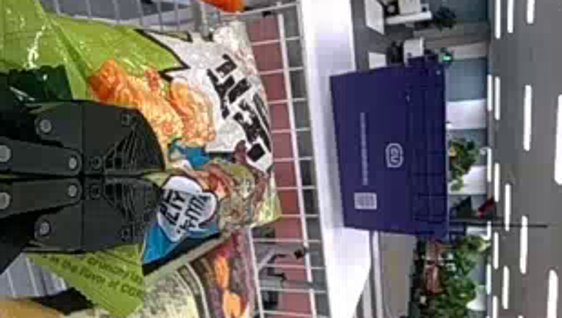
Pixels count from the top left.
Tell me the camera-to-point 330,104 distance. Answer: 118.7 centimeters
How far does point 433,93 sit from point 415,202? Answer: 32.0 centimeters
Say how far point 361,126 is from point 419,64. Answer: 23.7 centimeters
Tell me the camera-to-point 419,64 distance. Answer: 105.2 centimeters
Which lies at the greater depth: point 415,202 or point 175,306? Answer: point 415,202
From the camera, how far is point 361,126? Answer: 117.0 centimeters
